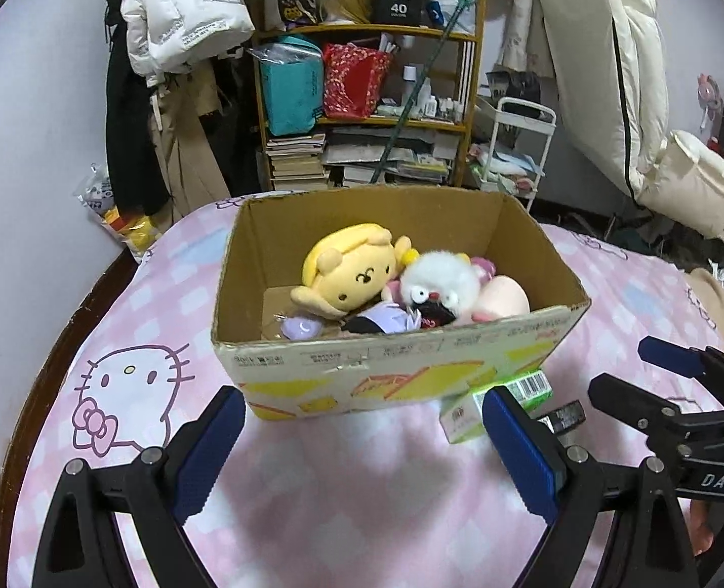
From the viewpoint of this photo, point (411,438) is 22.1 cm away.
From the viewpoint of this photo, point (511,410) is 9.0 cm away.
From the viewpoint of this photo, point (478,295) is 22.6 cm away.
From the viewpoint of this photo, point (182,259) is 37.8 cm away.
